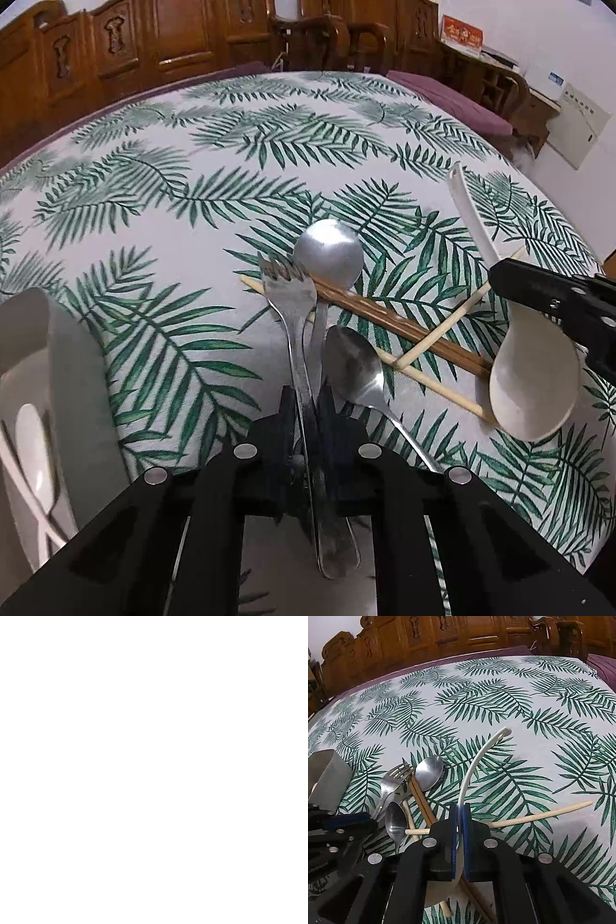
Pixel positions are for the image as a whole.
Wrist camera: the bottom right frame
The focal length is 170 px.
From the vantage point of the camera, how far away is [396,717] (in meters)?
0.35

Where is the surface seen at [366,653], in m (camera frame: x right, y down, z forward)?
(-0.834, -1.015, 1.110)

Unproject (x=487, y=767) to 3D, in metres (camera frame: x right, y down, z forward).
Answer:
(0.030, -0.003, 0.207)

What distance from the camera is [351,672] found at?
124.8cm

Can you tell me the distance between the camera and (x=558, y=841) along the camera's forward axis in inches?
5.25

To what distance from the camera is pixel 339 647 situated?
3.527ft

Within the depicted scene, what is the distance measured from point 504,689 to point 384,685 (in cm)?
49.3

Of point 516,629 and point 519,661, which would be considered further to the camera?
point 516,629

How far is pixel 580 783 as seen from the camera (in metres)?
0.16

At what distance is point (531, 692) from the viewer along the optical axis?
29.4 centimetres

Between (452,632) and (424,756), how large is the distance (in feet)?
3.73

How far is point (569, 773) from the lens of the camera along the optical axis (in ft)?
0.57

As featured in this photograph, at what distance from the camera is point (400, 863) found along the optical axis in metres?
0.07

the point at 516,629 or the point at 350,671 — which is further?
the point at 350,671

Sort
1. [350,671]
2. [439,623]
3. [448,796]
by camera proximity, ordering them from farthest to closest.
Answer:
[350,671], [439,623], [448,796]

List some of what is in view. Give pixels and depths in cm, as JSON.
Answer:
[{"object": "white rice paddle", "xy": [471, 767], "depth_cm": 15.6}]

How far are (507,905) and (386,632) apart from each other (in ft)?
5.24

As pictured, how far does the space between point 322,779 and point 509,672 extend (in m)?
0.46
